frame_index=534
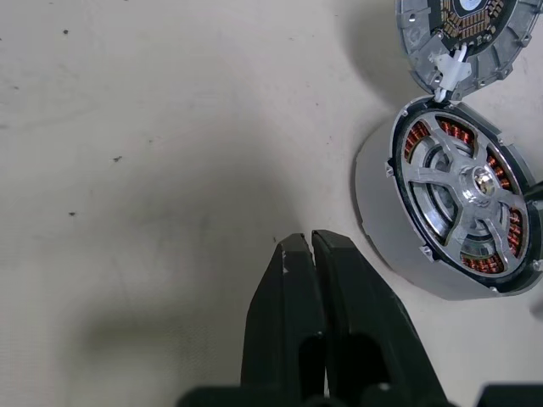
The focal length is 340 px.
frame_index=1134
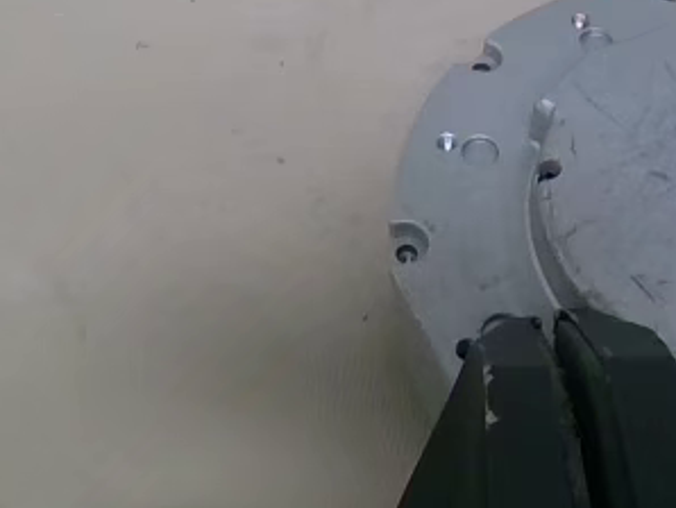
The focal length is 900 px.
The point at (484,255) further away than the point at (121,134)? No
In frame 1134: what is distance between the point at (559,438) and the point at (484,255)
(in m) About 0.046 m
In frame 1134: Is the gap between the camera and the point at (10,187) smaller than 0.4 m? Yes
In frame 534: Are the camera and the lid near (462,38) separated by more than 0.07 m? Yes
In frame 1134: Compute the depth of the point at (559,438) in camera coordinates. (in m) About 0.070 m
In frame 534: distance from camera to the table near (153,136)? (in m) About 0.114 m
